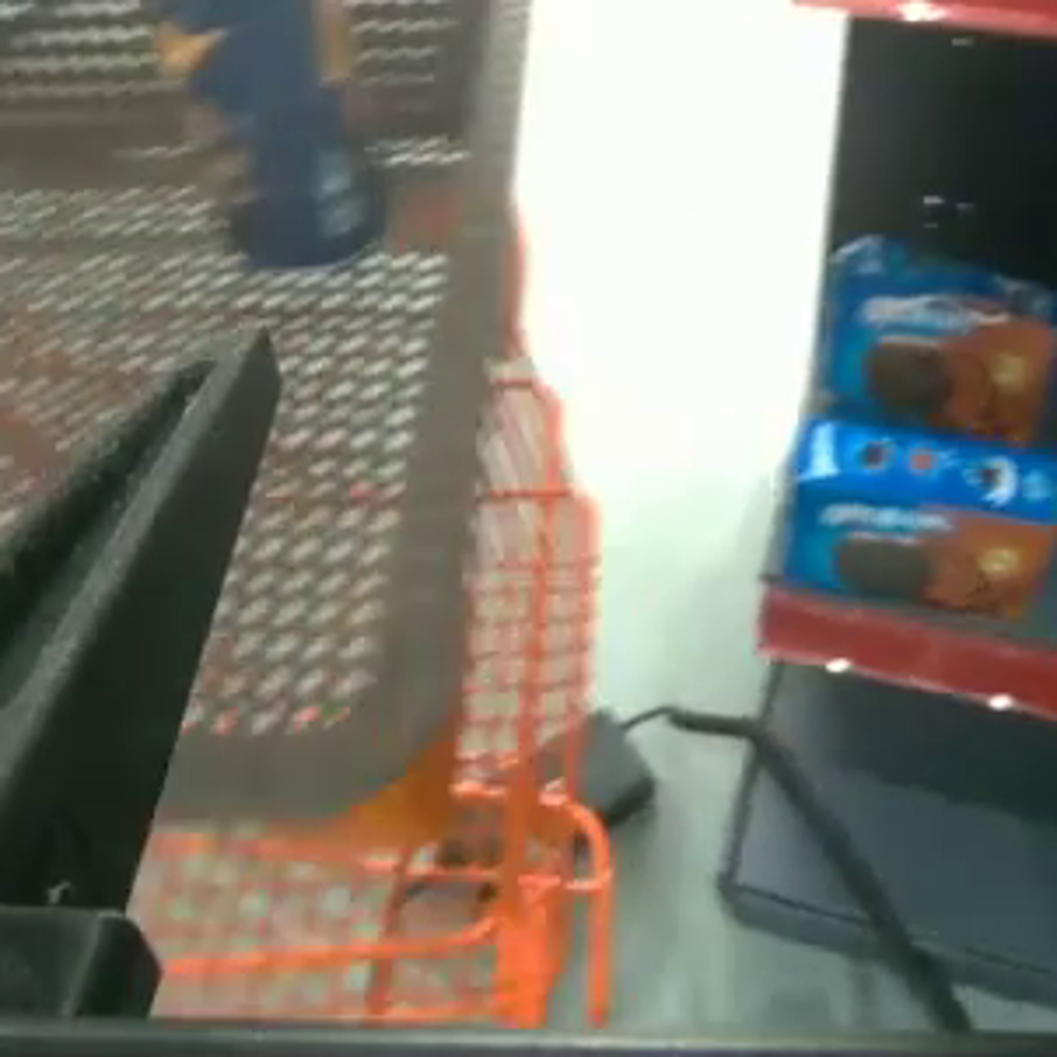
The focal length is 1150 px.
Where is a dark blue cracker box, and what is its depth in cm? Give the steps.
Location: (929, 512)
Opposite edges: (791, 498), (1054, 540)
Apparent size = √((1054 - 791)² + (540 - 498)²) = 266 px
Actual size ≈ 12.9 cm
Depth = focal length · actual size / apparent size = 1150 · 12.9 / 266 = 55.8 cm
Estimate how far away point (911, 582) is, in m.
0.601
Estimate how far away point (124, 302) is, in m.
0.411
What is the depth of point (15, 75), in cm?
46.5
